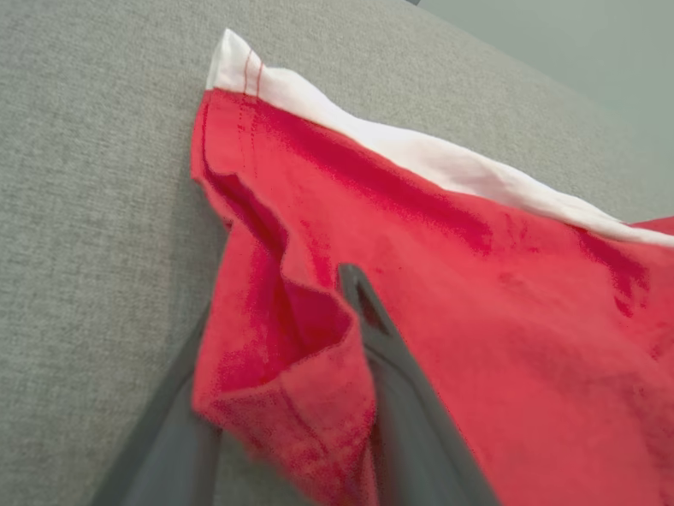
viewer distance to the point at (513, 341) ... 148 mm
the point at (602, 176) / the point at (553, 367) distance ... 226 mm
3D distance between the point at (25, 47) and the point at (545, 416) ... 217 mm
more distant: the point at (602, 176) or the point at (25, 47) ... The point at (602, 176)
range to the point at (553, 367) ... 152 mm
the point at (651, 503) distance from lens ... 157 mm
